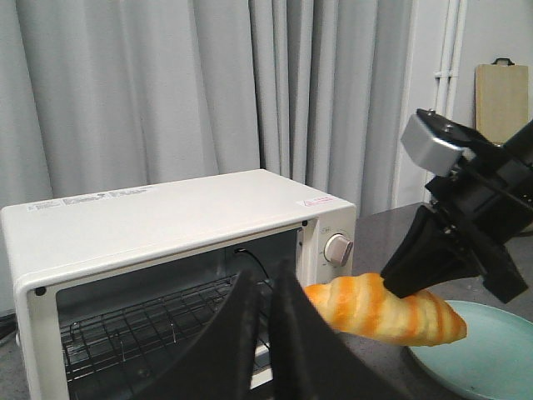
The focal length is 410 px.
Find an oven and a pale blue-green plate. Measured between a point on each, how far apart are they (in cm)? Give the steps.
Oven: at (122, 272), depth: about 34.7 cm
Pale blue-green plate: at (485, 366), depth: about 50.6 cm
Difference in the image plane: about 41.6 cm
Depth difference = 50.6 - 34.7 = 15.9 cm
Total distance = sqrt(difference in the image plane^2 + depth difference^2) = sqrt(41.6^2 + 15.9^2) = 44.5 cm
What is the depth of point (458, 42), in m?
1.039
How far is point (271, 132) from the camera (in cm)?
83.2
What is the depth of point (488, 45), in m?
1.104
